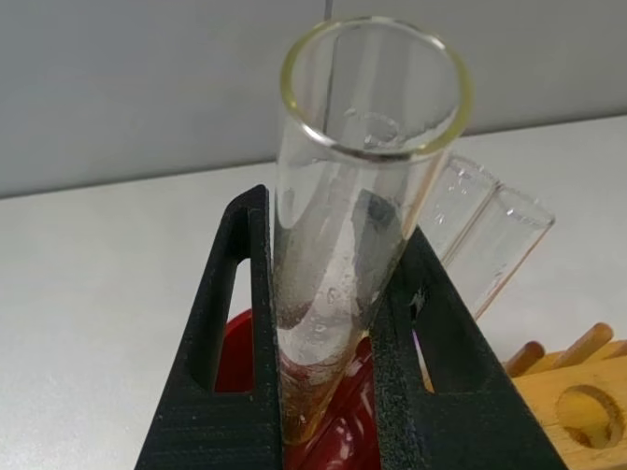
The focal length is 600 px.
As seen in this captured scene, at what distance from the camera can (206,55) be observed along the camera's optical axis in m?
0.304

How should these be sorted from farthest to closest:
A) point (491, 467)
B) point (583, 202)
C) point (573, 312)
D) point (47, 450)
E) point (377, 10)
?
point (583, 202), point (573, 312), point (377, 10), point (47, 450), point (491, 467)

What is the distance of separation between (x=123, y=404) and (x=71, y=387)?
29mm

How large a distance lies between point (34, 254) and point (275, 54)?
0.176m

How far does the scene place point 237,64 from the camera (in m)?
0.312

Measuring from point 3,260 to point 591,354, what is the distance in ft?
0.985

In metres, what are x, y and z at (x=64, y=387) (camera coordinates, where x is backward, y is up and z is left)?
(-0.292, -0.076, 0.125)

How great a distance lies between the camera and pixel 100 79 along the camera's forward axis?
300 mm

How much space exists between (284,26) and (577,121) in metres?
0.230

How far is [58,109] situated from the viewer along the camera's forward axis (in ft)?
1.011

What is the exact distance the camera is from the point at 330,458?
22.6 cm

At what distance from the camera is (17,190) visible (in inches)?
13.77

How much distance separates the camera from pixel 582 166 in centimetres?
39.9

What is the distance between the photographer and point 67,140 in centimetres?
32.8

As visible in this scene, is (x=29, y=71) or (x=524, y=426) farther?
(x=29, y=71)

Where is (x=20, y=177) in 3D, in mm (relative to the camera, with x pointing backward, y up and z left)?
(-341, 34, 173)

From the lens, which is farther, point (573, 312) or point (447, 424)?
point (573, 312)

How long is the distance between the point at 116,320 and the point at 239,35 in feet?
0.531

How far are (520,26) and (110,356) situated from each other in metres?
0.283

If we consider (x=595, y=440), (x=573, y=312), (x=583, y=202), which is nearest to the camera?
(x=595, y=440)

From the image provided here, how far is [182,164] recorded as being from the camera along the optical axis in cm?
36.7

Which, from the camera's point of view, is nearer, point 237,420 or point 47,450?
point 237,420

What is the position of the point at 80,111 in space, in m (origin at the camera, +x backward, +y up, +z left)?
(-0.313, 0.066, 0.125)
